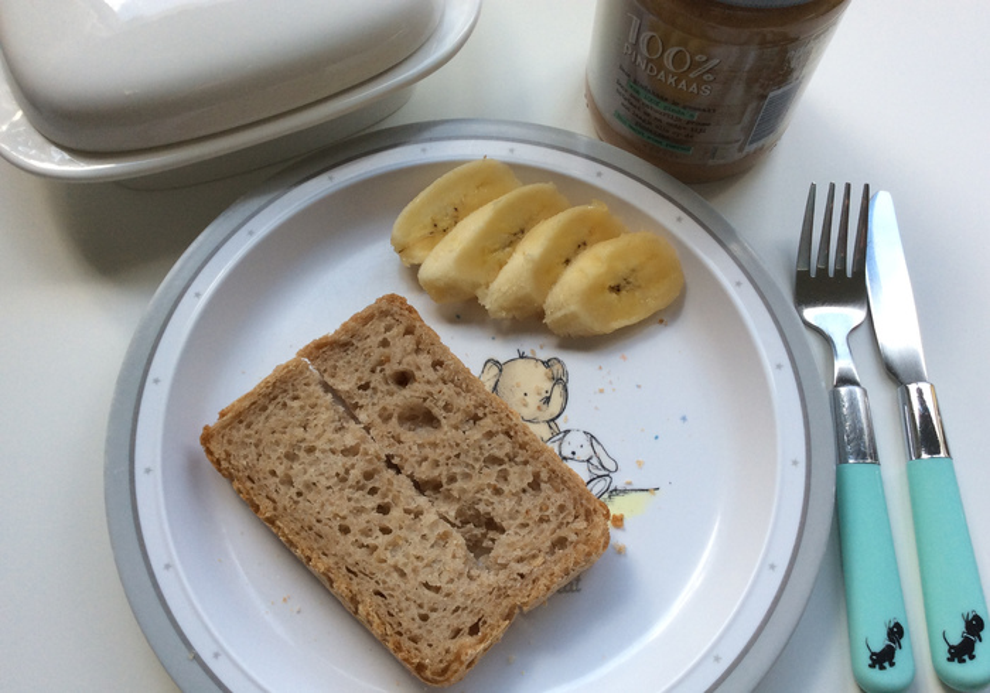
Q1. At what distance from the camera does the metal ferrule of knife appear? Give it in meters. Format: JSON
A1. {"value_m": 0.292}

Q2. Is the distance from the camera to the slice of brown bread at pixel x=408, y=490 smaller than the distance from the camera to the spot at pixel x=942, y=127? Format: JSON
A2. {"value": true}

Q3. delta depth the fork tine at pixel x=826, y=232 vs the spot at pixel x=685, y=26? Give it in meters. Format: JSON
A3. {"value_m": 0.045}

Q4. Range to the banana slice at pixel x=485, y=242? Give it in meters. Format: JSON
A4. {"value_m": 0.302}

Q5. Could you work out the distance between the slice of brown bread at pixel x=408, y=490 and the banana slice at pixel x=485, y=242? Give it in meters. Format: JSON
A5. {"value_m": 0.078}

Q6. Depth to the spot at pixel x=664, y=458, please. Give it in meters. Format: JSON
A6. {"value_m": 0.296}

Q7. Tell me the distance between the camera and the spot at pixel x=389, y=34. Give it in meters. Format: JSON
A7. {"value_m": 0.287}

